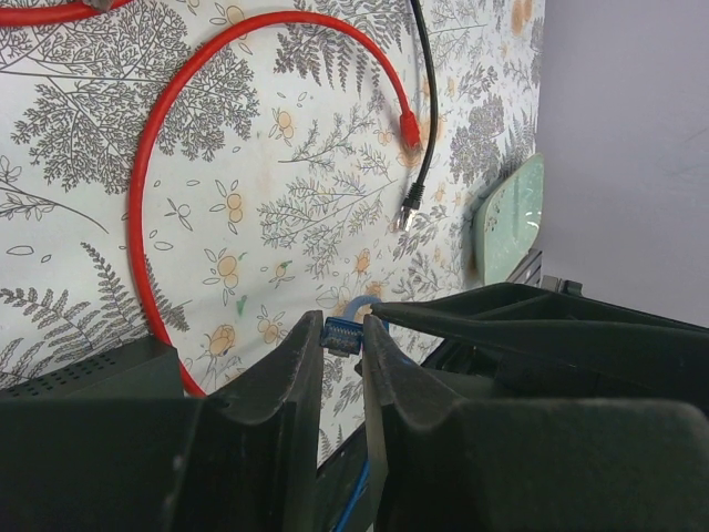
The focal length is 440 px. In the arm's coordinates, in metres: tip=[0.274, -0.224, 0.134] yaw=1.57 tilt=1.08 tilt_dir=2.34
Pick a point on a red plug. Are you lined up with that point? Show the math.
Red plug: at (407, 122)
Spot straight below the gripper: (158, 276)
Offset right in the picture ≈ 0.206 m
Offset up in the picture ≈ 0.090 m
Picture right, in the arm's axes = (cos(yaw), sin(yaw)) = (cos(1.57), sin(1.57)) = (0.001, 1.000)
Picture up, in the arm's axes = (-sin(yaw), cos(yaw)) = (-1.000, 0.001)
Move = offset right · picture right + offset up · picture up = 0.206 · (0.001, 1.000) + 0.090 · (-1.000, 0.001) = (-0.090, 0.206) m
Target = tip + move = (0.274, -0.224) + (-0.090, 0.206) = (0.184, -0.018) m
Distance to move = √((-0.090)² + 0.206²) = 0.225 m
Lined up (within 0.02 m)? 0.225 ≥ 0.02, so no
